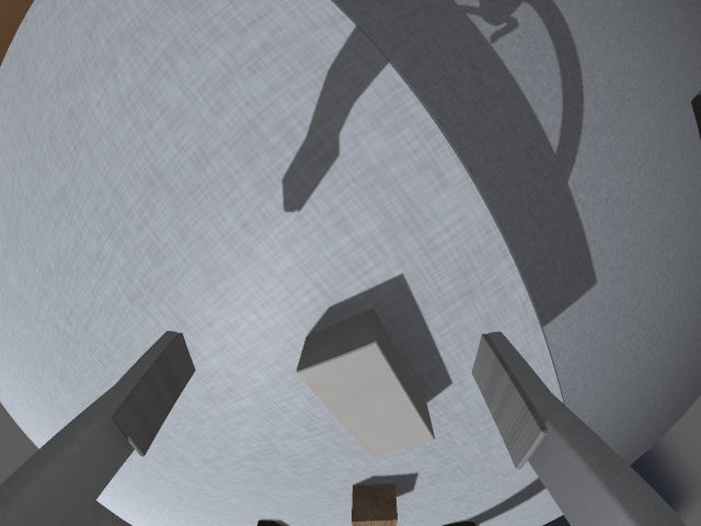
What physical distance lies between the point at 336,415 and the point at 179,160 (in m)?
0.159

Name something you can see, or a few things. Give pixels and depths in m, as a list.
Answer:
- block [366,385]: 0.128 m

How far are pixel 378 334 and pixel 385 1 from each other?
3.224ft

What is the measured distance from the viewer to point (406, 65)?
699mm

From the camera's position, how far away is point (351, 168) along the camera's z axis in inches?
4.95

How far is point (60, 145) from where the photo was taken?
0.118m

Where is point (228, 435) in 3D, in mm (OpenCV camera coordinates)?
(-104, 147, 197)

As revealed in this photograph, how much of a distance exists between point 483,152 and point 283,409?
878 millimetres

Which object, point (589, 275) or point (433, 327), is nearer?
point (433, 327)

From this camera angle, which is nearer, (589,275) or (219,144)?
(219,144)

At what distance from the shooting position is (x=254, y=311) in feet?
0.501

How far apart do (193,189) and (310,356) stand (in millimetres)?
105

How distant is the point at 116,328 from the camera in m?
0.165

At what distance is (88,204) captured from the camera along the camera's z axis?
133 mm

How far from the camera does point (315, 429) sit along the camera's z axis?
0.186 meters

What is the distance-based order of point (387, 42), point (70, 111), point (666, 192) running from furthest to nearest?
1. point (666, 192)
2. point (387, 42)
3. point (70, 111)

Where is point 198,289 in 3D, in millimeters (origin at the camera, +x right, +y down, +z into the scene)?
(-88, 16, 150)

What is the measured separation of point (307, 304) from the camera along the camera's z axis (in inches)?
5.90
